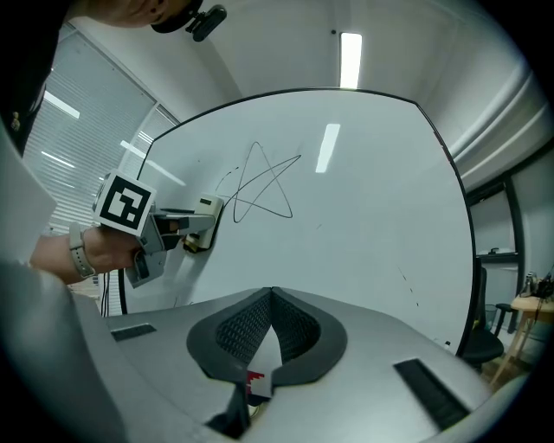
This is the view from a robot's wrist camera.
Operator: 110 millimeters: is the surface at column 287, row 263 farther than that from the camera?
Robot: Yes
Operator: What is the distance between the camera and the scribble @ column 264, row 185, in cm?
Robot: Roughly 26.9 centimeters.
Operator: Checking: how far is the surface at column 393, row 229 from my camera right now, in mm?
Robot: Roughly 197 millimeters.
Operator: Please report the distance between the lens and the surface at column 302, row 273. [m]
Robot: Approximately 0.217 meters.
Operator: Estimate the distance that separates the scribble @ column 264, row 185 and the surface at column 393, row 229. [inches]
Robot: Somewhere around 10.7 inches.
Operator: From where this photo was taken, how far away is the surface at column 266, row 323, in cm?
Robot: Looks like 9.2 centimeters.
